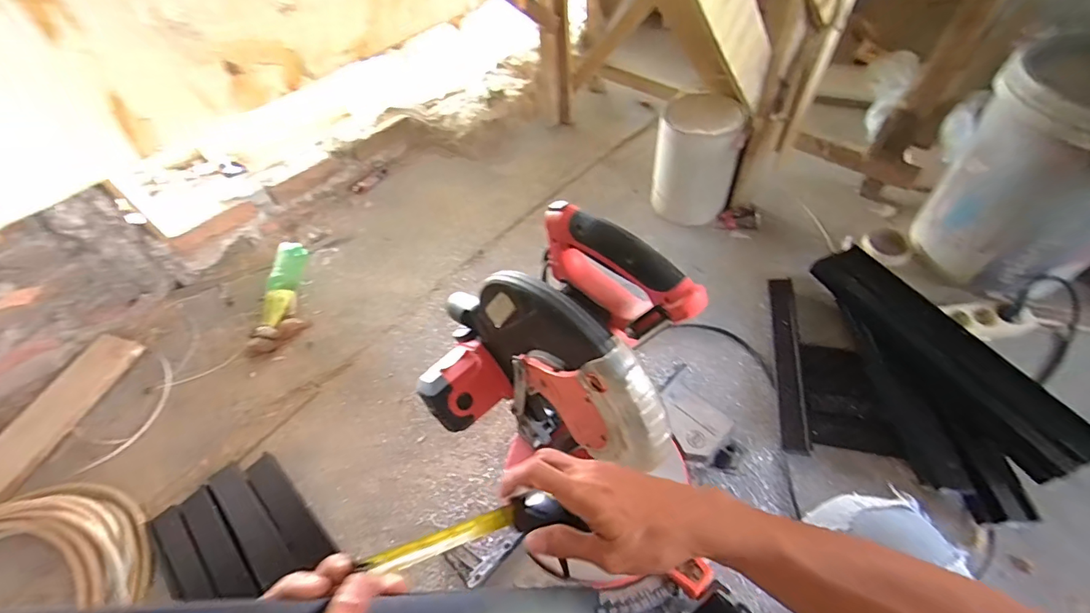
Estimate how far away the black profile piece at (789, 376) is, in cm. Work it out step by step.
Opposite edges: (779, 278), (797, 453)
True size ≈ 32.7 cm
Apparent size = sqrt((797 - 779)^2 + (453 - 278)^2) = 176 px
Focal length ≈ 470 px
Depth = focal length * true size / apparent size = 470 * 32.7 / 176 = 87.3 cm
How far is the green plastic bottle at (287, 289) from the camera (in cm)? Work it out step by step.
Opposite edges: (295, 242), (272, 327)
True size ≈ 19.0 cm
Apparent size = sqrt((295 - 272)^2 + (327 - 242)^2) = 88 px
Depth = focal length * true size / apparent size = 470 * 19.0 / 88 = 101.5 cm
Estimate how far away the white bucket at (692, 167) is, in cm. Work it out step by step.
Opposite edges: (705, 92), (689, 226)
True size ≈ 30.3 cm
Apparent size = sqrt((705 - 689)^2 + (226 - 92)^2) = 135 px
Depth = focal length * true size / apparent size = 470 * 30.3 / 135 = 105.5 cm
